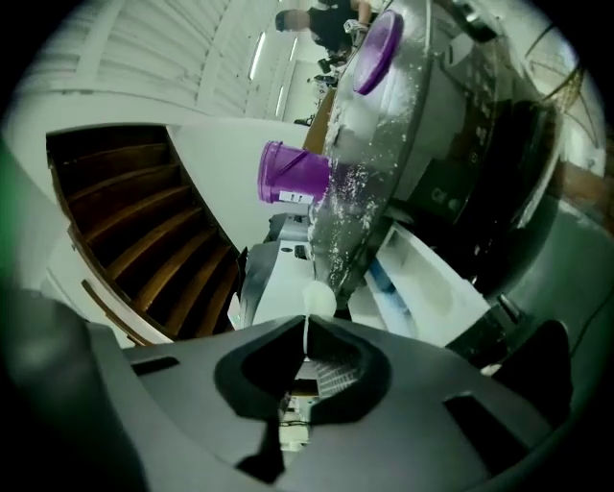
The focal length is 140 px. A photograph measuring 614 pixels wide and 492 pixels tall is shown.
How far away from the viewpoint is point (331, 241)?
0.242m

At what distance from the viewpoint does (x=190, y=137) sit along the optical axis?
1089mm

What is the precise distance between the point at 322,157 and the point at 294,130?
4.135 feet

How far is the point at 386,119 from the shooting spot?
10.8 centimetres

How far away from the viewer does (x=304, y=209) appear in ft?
4.996

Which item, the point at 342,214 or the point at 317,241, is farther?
the point at 317,241

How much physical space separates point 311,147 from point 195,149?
4.221 ft

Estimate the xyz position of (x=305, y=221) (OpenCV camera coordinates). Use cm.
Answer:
(-1.0, -19.7, 127.7)

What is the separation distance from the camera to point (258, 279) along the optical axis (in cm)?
47.9

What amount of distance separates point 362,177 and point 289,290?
1.333ft

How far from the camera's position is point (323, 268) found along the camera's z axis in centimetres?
25.5

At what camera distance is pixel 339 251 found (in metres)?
0.199

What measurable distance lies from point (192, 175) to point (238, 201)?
0.622 m

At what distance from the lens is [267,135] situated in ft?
3.931

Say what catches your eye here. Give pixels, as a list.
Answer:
- scoop [319, 300]

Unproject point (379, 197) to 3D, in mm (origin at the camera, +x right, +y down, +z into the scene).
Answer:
(65, -41, 118)

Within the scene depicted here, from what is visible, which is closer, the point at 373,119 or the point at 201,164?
the point at 373,119

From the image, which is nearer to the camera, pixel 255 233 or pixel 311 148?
pixel 311 148
